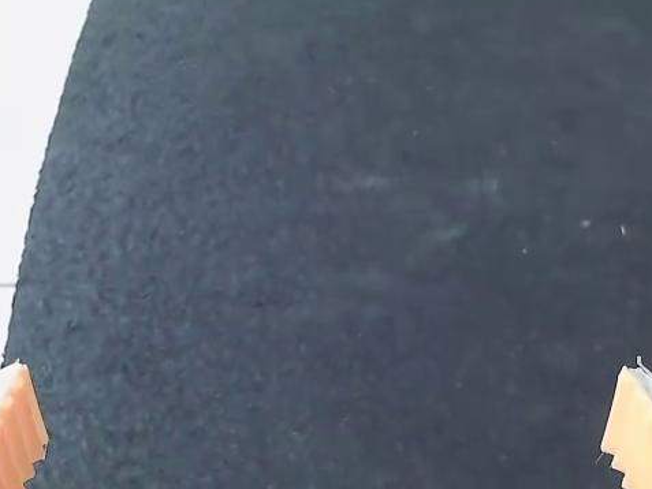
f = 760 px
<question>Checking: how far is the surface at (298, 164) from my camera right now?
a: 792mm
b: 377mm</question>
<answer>b</answer>
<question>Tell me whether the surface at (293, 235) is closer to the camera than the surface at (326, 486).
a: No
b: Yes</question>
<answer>a</answer>
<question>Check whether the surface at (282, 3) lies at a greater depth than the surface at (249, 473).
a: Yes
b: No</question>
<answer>a</answer>
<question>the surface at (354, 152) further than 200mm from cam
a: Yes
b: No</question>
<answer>a</answer>
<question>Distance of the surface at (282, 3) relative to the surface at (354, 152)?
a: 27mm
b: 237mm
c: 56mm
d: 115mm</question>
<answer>d</answer>
